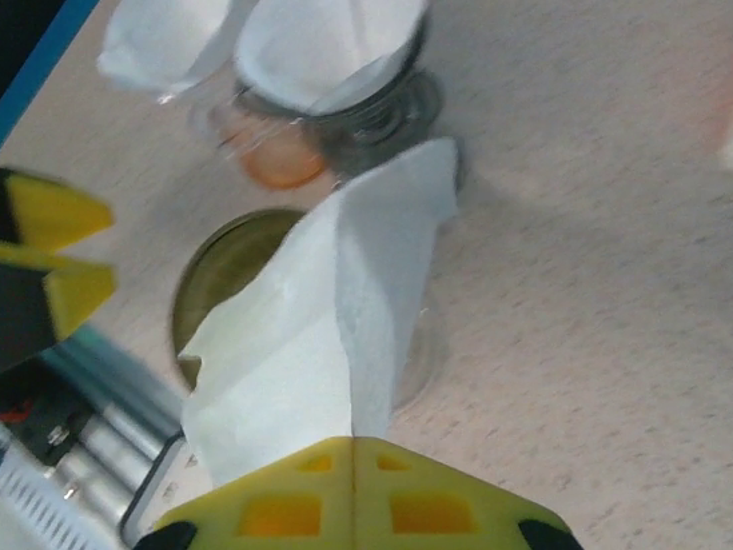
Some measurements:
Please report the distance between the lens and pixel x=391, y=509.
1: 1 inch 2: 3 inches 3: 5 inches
2
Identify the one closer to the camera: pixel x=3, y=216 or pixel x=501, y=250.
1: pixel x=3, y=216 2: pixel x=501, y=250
1
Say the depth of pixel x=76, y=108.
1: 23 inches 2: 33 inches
1
